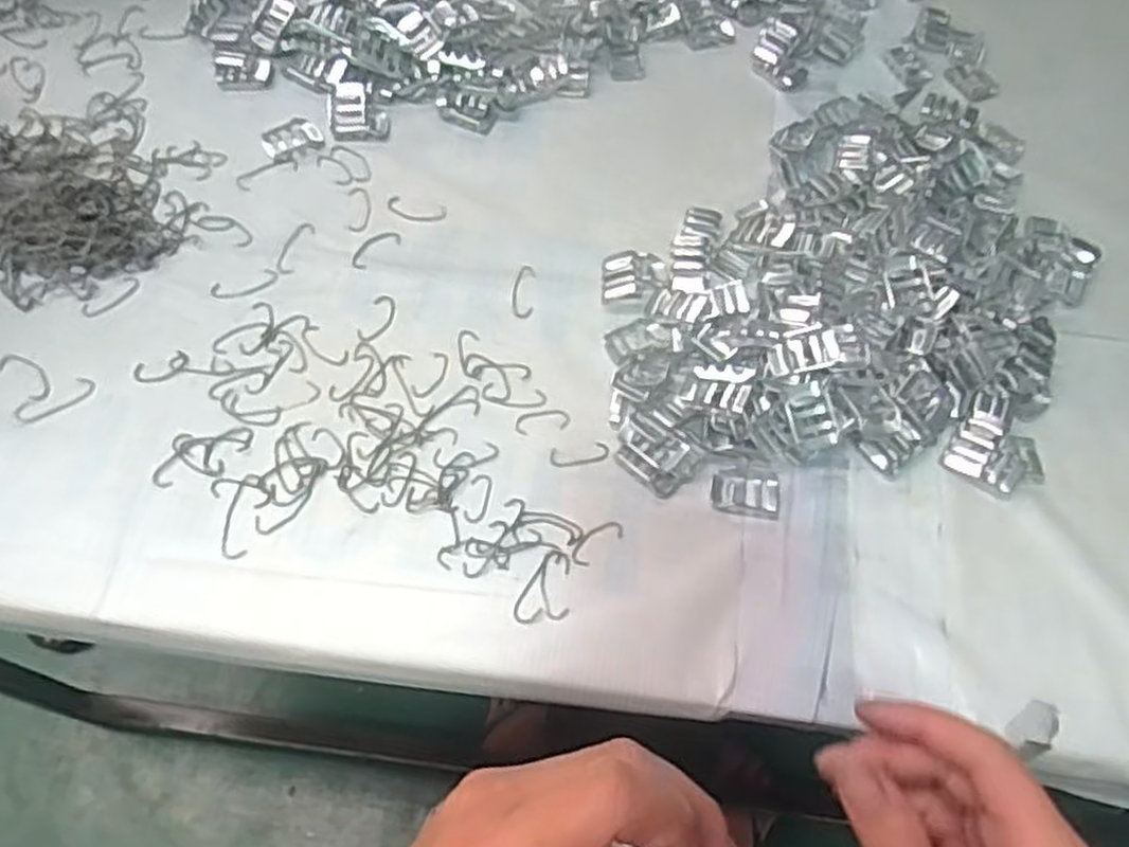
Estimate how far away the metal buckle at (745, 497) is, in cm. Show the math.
Edge pixels: (710, 495), (779, 499)
True size ≈ 3.9 cm
Size in the image = sqrt((779 - 710)^2 + (499 - 495)^2) = 69 px
Focal length ≈ 840 px
Depth = focal length * true size / size in the image = 840 * 3.9 / 69 = 47.5 cm
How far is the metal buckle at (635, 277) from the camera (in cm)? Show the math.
Edge pixels: (600, 277), (669, 277)
True size ≈ 4.3 cm
Size in the image = 669 - 600 = 69 px
Depth = focal length * true size / size in the image = 840 * 4.3 / 69 = 52.3 cm
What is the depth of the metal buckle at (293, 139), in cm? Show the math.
Edge pixels: (262, 147), (321, 130)
True size ≈ 4.3 cm
Size in the image = sqrt((321 - 262)^2 + (147 - 130)^2) = 61 px
Depth = focal length * true size / size in the image = 840 * 4.3 / 61 = 59.2 cm
